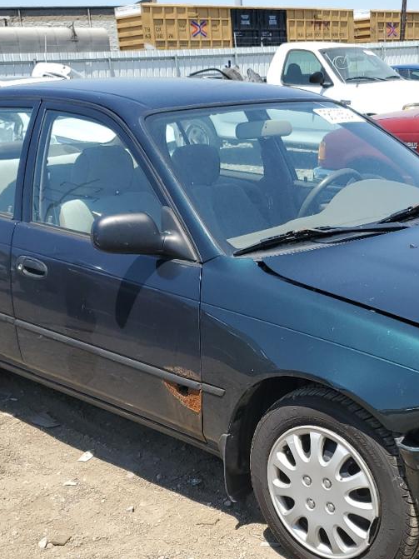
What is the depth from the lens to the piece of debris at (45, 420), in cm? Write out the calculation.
Edge pixels: (30, 415), (58, 427)
Physical size parallel to the image plane ≈ 16.7 cm
Size in pixels = √((58 - 30)² + (427 - 415)²) = 30 px
Focal length ≈ 860 px
Depth = focal length · physical size / size in pixels = 860 · 16.7 / 30 = 478.7 cm
